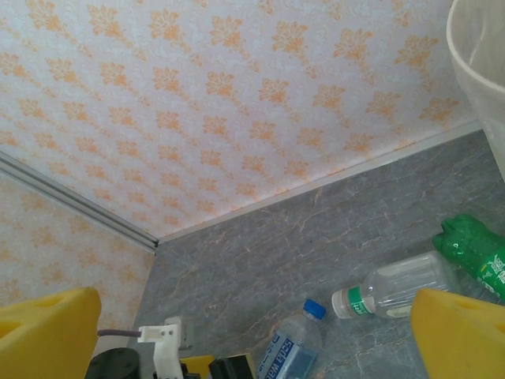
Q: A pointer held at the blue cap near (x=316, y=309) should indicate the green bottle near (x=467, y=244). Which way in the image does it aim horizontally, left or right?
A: right
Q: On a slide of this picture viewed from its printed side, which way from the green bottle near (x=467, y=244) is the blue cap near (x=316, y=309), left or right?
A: left
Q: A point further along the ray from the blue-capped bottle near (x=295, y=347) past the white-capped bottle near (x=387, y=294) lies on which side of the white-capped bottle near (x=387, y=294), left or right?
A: right
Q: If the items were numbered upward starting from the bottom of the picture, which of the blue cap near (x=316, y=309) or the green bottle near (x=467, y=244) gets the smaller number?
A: the blue cap
